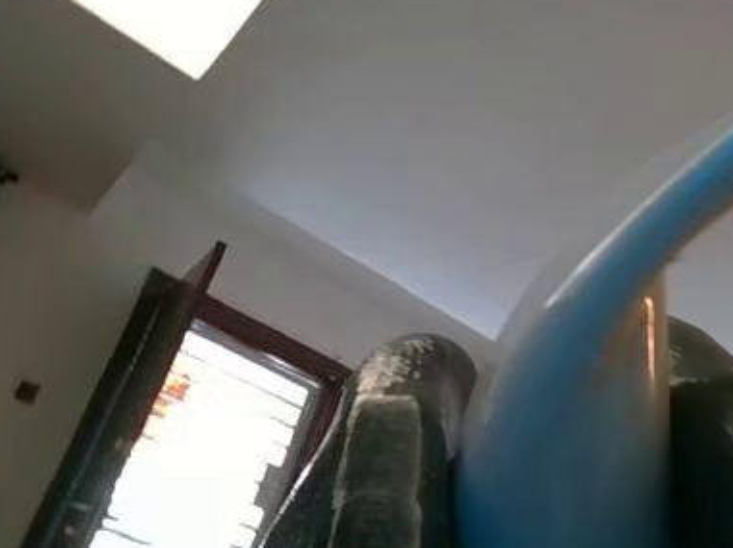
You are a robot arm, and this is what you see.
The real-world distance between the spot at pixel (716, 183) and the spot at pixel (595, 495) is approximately 28 millimeters.
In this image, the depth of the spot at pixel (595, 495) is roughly 62 millimeters.
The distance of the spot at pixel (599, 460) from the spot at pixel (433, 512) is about 15 millimeters.
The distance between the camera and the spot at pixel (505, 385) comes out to 66 millimeters.
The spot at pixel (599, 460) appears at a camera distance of 63 millimeters.
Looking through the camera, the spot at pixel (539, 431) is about 64 millimeters away.
